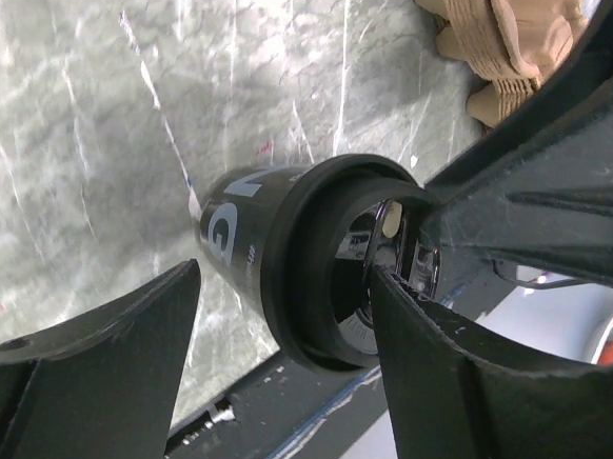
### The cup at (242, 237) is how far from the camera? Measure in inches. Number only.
6.2

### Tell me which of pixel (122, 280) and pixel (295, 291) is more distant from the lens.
pixel (122, 280)

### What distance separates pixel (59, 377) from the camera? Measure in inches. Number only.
2.5

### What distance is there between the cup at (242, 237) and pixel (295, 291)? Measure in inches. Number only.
1.4

